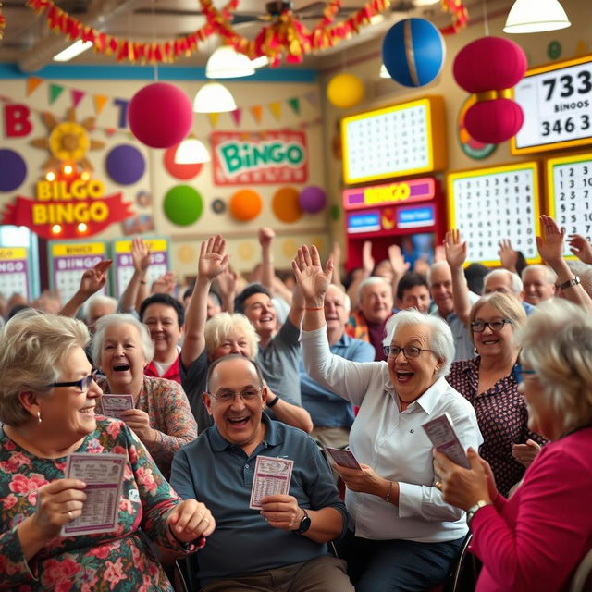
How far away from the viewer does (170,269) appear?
11.5 meters

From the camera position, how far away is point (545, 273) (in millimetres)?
5934

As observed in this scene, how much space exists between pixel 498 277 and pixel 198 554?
3151 millimetres

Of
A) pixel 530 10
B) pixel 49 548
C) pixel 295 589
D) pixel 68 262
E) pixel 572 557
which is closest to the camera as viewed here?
pixel 572 557

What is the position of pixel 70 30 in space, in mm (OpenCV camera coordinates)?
(-1802, -2121, 7367)

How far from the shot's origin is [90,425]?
2.58 metres

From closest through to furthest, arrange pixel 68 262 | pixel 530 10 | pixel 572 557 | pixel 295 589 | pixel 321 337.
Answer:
1. pixel 572 557
2. pixel 295 589
3. pixel 321 337
4. pixel 530 10
5. pixel 68 262

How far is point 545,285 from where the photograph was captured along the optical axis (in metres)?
5.92

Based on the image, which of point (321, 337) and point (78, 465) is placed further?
point (321, 337)

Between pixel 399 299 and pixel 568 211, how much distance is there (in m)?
3.06

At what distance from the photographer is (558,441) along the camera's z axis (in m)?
2.14

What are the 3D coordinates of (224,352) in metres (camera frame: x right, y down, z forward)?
(-0.34, 0.27, 4.39)

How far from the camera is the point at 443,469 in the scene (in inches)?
96.1

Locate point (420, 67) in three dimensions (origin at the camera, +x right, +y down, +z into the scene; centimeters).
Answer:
(82, -150, 605)

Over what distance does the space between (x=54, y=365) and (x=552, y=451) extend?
135cm

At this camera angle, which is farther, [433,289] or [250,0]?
[250,0]

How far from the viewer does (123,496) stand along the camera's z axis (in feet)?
8.62

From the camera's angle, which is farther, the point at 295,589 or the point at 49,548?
the point at 295,589

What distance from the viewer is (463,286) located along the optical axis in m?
5.45

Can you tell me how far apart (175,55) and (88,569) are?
6.90 meters

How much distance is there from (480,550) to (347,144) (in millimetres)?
9833

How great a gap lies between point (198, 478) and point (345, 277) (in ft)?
23.2

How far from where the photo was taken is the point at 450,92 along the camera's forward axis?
10.6m
